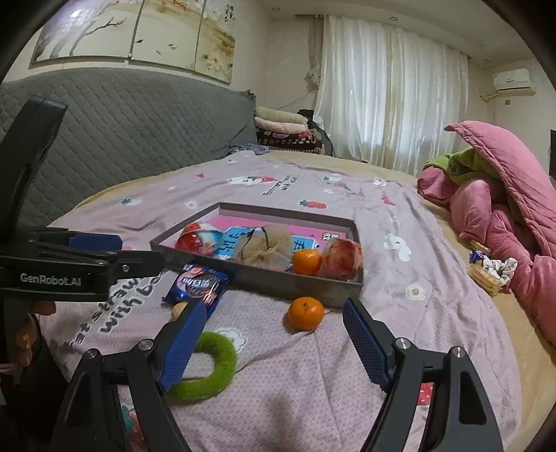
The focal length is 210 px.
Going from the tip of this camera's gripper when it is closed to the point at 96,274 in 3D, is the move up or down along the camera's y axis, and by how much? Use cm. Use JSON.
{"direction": "up", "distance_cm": 2.2}

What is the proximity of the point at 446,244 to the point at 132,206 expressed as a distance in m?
0.82

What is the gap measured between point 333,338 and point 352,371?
4.3 centimetres

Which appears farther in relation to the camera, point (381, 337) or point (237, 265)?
point (237, 265)

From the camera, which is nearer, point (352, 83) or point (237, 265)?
point (237, 265)

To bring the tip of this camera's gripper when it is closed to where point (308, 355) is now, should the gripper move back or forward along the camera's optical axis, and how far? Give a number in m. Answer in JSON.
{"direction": "forward", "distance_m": 0.053}

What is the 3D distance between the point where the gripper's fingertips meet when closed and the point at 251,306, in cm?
11.4

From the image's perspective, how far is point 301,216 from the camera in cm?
44.0

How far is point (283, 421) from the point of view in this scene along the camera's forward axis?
12.2 centimetres

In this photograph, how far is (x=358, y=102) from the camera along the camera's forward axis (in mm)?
2168

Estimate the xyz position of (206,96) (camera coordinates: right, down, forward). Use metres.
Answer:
(-0.453, -0.957, 1.103)

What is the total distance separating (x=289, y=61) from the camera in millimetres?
2139

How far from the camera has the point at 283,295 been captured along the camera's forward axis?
0.25 metres

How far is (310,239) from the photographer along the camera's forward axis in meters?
0.39

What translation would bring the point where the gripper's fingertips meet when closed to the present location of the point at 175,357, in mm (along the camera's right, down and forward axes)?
(-42, 10, -58)

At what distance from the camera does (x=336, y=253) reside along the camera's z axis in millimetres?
243

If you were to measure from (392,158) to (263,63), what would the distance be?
211.3 centimetres

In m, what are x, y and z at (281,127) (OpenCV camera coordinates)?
(0.055, -1.096, 1.805)

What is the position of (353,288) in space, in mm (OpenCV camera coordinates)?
(85, 50, 222)

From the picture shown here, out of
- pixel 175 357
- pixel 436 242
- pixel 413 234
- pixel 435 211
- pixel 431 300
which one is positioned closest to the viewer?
pixel 175 357

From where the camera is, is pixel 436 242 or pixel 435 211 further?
pixel 435 211

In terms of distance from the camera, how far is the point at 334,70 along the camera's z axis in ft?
6.62

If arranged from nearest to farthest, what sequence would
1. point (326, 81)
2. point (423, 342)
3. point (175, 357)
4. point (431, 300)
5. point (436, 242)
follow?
point (175, 357) → point (423, 342) → point (431, 300) → point (436, 242) → point (326, 81)

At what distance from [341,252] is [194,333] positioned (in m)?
0.19

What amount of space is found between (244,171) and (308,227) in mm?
516

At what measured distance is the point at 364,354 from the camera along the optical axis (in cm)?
8.1

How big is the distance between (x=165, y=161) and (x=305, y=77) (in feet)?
8.01
